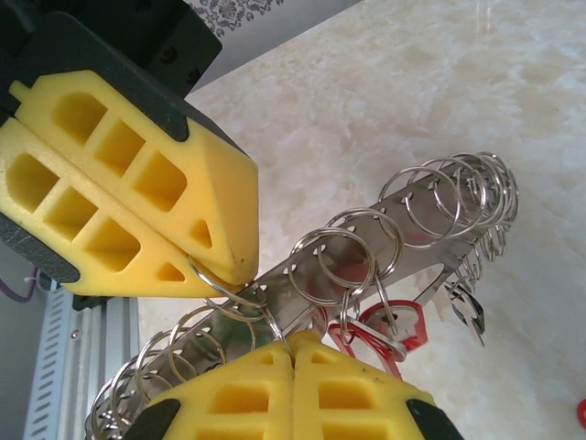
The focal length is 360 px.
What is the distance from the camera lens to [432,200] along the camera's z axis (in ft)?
0.356

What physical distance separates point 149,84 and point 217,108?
52.8cm

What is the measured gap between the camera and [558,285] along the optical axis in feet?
0.861

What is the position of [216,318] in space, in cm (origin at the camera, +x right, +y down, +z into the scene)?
(-2.2, 2.7, 10.4)

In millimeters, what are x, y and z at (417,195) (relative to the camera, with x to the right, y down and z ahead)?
(38, -9, 110)

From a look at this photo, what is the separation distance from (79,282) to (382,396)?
72 mm

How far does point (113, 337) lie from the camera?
0.379m

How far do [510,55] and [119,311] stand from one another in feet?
1.754

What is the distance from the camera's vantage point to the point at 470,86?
1.343ft

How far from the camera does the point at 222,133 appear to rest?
0.096 metres

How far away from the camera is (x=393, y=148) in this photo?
39.5 cm

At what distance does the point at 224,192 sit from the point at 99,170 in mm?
28

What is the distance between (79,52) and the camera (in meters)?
0.078

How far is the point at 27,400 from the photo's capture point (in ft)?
1.218

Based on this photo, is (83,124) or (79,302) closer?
(83,124)

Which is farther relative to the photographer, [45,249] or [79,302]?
[79,302]

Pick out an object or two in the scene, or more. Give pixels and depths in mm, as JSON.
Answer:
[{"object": "red-tagged key", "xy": [400, 328], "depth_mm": 112}]

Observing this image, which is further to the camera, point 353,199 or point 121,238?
point 353,199
